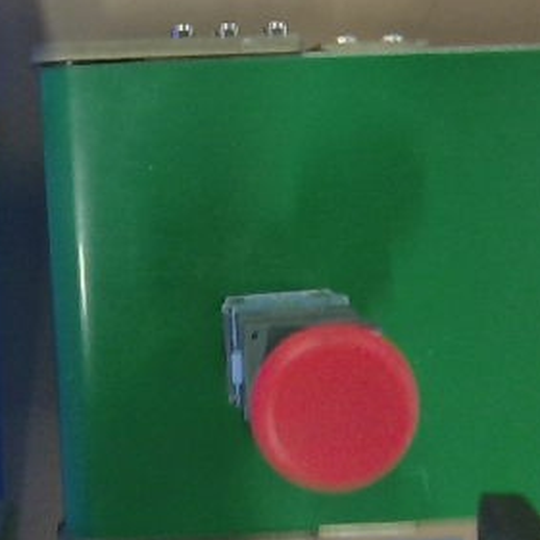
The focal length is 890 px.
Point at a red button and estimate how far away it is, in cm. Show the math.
Position in the image: (335, 394)
Endpoints: (335, 323), (335, 490)
Size in the image = 490 - 323 = 167 px
True size: about 3.9 cm
Depth = focal length * true size / size in the image = 890 * 3.9 / 167 = 20.8 cm
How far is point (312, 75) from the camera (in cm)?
26.5
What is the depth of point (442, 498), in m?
0.28
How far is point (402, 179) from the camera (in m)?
0.27
